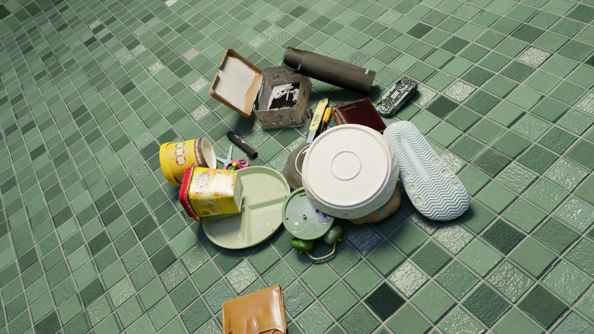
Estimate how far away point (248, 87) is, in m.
1.117
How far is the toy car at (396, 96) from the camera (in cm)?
108.2
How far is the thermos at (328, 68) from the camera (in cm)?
112.0
